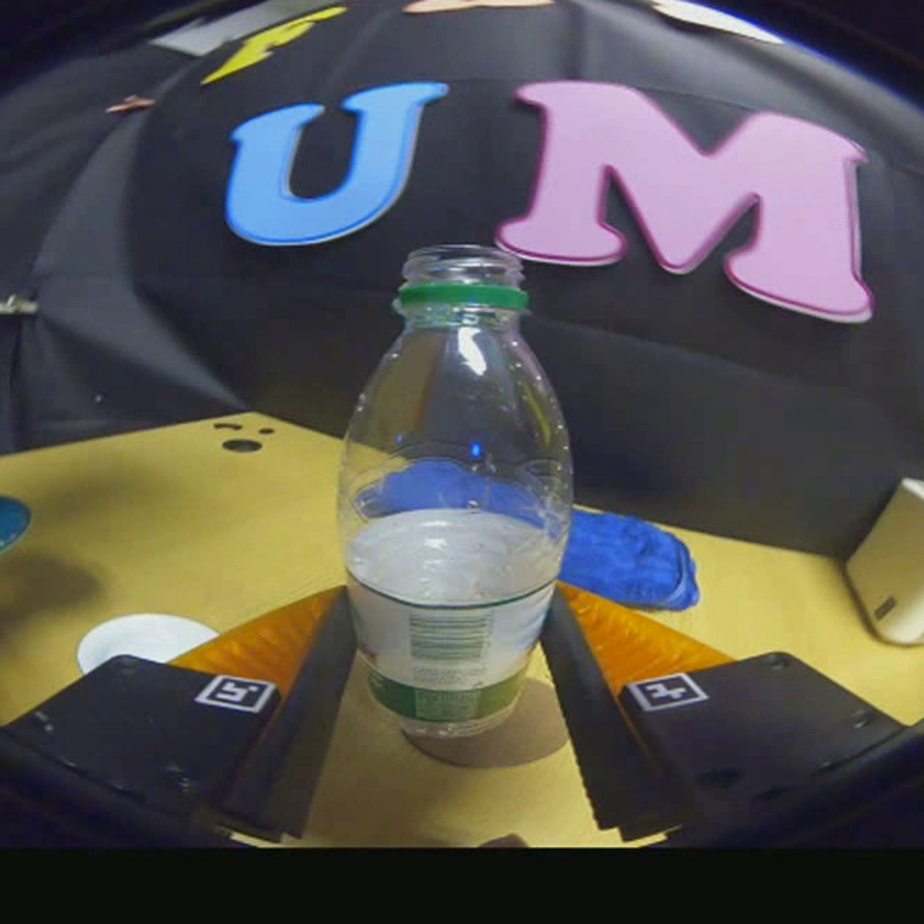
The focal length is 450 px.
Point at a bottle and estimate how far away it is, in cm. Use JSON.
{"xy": [455, 457], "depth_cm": 10.0}
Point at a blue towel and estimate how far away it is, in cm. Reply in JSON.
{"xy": [630, 564], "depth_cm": 34.7}
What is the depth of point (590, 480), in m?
0.52
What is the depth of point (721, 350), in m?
0.41
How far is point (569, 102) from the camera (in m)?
0.35
